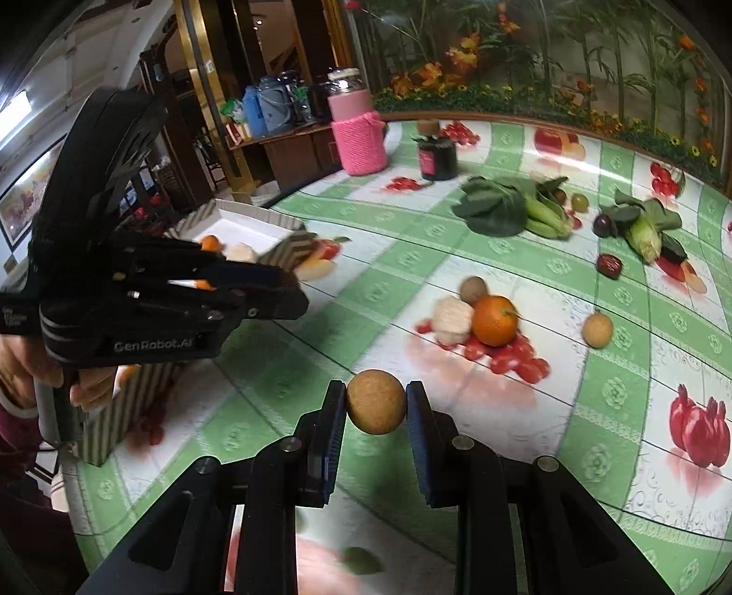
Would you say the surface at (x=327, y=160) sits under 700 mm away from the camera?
no
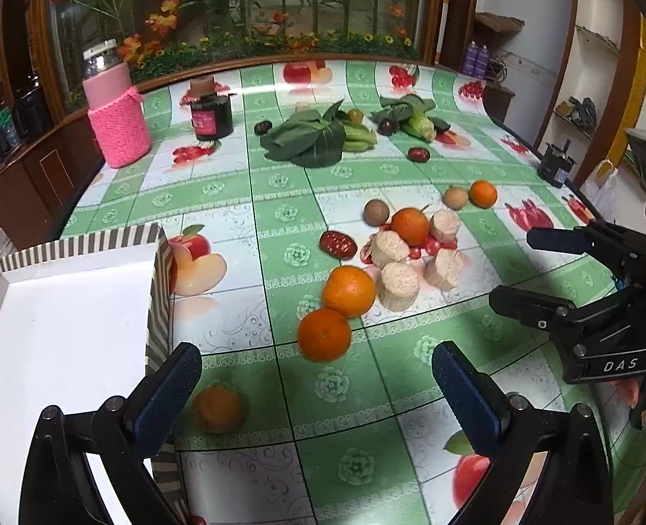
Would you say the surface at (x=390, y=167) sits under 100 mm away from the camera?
no
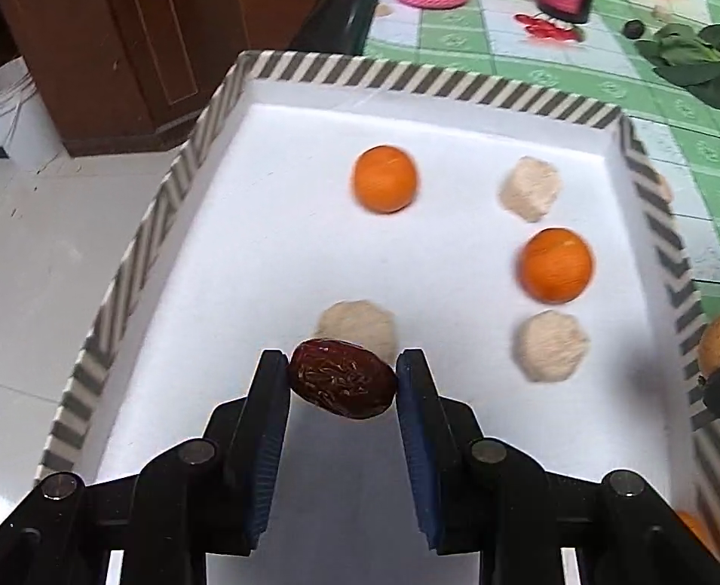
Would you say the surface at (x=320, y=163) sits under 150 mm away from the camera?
no
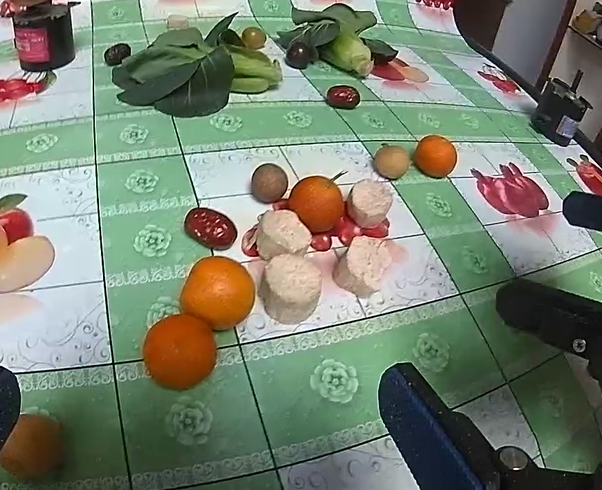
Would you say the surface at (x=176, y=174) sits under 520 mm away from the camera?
yes
